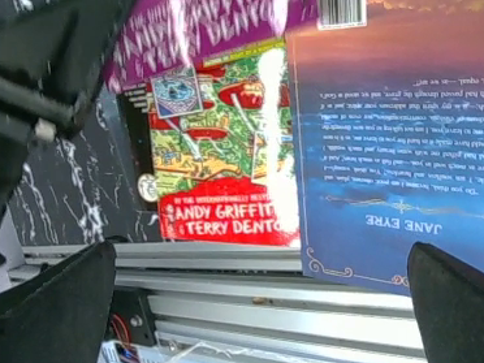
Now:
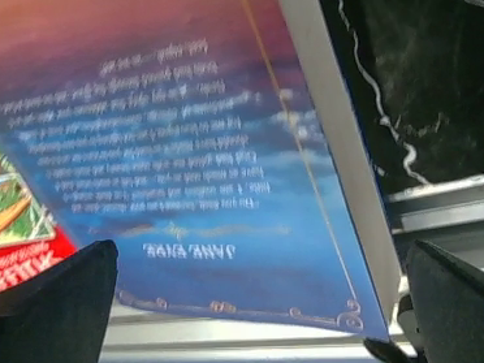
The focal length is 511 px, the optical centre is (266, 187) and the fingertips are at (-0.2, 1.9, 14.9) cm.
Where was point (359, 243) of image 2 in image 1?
out of view
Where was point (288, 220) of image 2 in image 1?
out of view
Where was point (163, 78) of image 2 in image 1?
[455, 96]
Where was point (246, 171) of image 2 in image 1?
[481, 168]
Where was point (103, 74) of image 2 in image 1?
[415, 86]
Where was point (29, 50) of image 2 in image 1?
[374, 62]
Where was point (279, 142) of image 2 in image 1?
out of view
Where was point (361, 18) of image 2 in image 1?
out of view
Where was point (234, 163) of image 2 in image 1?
[475, 160]
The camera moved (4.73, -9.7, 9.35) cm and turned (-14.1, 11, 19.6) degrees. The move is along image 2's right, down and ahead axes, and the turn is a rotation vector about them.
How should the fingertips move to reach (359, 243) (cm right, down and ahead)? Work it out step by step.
Match in image 1: out of view, so can't triangulate
Depth ≈ 17.5 cm
Right of the camera = (x - centre x) · depth / focal length = (359 - 266) · 17.5 / 511 = 3.2 cm
Down from the camera = (y - centre y) · depth / focal length = (243 - 187) · 17.5 / 511 = 1.9 cm
Offset = (right, down, depth) - fingertips = (3.2, 1.9, 17.5) - (-0.2, 1.9, 14.9) = (3.4, 0.0, 2.6) cm
Would the fingertips close on that exact spot? no
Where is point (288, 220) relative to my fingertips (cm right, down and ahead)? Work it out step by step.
Match in image 1: out of view, so can't triangulate
Depth ≈ 17.9 cm
Right of the camera = (x - centre x) · depth / focal length = (288 - 266) · 17.9 / 511 = 0.8 cm
Down from the camera = (y - centre y) · depth / focal length = (220 - 187) · 17.9 / 511 = 1.2 cm
Offset = (right, down, depth) - fingertips = (0.8, 1.2, 17.9) - (-0.2, 1.9, 14.9) = (1.0, -0.7, 3.0) cm
Would the fingertips close on that exact spot? no
